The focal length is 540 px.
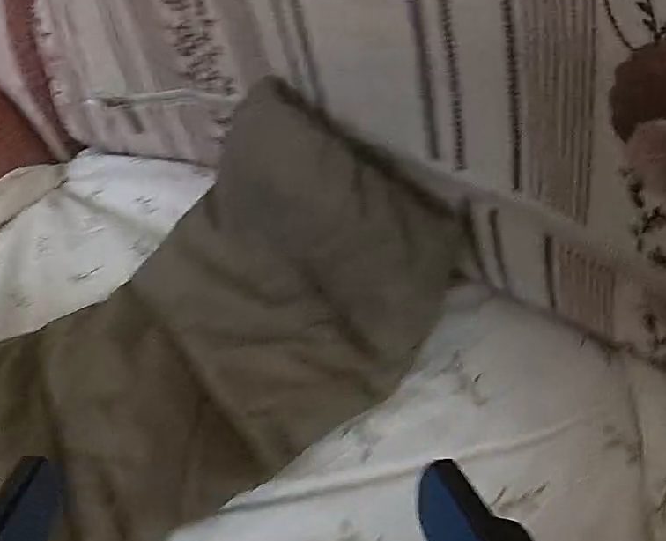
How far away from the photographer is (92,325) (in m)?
0.26

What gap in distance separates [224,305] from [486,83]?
0.15 meters

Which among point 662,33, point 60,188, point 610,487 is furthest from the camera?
point 60,188

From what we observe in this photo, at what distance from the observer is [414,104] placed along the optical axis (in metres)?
0.19

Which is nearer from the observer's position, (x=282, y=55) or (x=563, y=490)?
(x=563, y=490)

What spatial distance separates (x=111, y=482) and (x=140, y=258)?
16.7 centimetres

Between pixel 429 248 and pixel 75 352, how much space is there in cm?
17.5

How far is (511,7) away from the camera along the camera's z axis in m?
0.14

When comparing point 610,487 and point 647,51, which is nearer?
point 647,51

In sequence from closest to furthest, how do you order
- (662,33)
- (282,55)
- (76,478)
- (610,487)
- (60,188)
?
(662,33)
(610,487)
(76,478)
(282,55)
(60,188)

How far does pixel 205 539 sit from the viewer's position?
0.615 ft

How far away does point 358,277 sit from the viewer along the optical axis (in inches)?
8.36

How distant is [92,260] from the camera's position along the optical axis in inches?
13.24

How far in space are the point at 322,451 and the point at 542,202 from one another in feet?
0.41

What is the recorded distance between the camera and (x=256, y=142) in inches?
9.36

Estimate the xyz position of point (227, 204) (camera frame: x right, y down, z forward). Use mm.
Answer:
(-52, -33, 268)

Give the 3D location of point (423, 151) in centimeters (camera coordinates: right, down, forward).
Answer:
(3.4, -4.4, 19.7)

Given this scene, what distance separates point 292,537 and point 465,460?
69 mm

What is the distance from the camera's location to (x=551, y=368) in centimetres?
19.9

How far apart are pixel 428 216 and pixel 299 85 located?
0.09 metres

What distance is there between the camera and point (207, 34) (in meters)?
0.26

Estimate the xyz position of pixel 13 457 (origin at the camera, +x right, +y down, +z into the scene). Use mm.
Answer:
(-135, 79, 192)

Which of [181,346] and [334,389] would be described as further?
[181,346]
